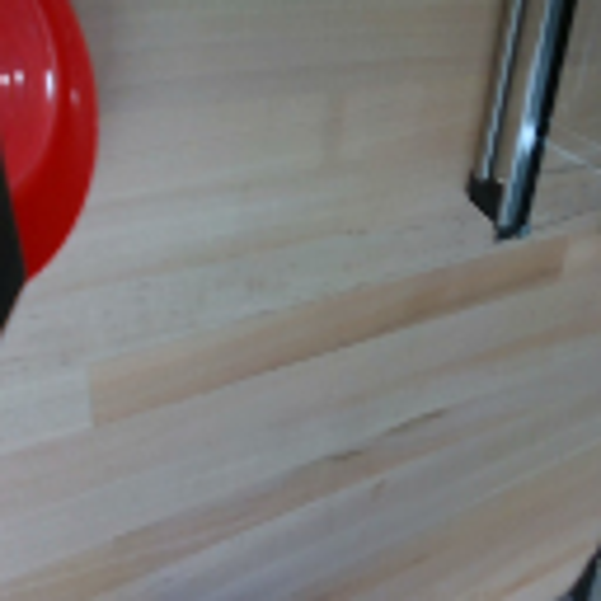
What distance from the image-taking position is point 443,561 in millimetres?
595

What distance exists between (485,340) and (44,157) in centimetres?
36.5

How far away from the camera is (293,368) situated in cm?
41.6

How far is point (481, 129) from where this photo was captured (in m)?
0.417

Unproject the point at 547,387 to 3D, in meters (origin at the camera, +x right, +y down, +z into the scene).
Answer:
(0.238, 0.064, 0.566)

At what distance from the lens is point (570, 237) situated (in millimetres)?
500

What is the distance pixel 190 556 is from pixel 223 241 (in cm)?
19.1

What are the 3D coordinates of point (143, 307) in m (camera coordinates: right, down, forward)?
(-0.095, 0.004, 0.348)

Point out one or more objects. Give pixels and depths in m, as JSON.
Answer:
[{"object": "shiny dark metal bar", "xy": [518, 119], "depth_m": 0.398}]

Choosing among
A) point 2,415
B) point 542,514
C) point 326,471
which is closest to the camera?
point 2,415

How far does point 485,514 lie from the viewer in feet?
1.967

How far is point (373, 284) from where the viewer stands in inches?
16.61

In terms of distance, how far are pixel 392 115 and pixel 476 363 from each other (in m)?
0.205

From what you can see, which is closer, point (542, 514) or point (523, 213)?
point (523, 213)

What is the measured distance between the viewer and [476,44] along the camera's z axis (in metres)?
0.391

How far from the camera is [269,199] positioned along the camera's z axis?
0.360 meters

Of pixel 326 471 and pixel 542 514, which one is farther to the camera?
pixel 542 514

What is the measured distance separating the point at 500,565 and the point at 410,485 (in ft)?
0.652
